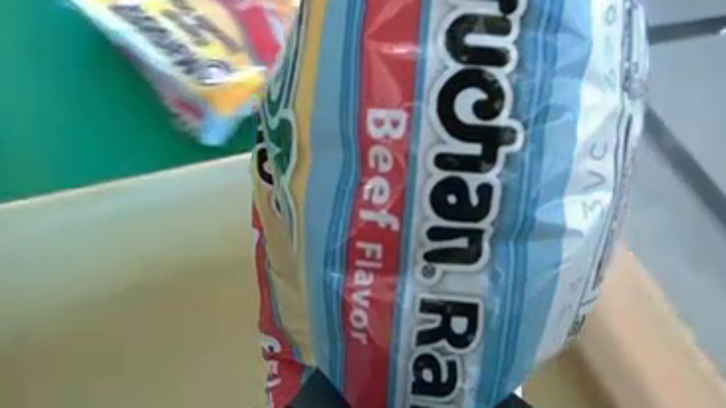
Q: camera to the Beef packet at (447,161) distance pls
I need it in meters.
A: The camera is separated from the Beef packet at (447,161) by 0.070 m.
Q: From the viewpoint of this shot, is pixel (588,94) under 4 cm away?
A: No
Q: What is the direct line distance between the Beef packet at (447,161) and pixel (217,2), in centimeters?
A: The Euclidean distance from the Beef packet at (447,161) to pixel (217,2) measures 33.9 cm.
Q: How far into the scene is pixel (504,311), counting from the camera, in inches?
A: Pixel (504,311) has a depth from the camera of 2.8 in.
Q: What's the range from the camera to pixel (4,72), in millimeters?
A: Relative to the camera, pixel (4,72) sits at a depth of 370 mm.
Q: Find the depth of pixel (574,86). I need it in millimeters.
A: Along the camera's viewing axis, pixel (574,86) is 71 mm out.
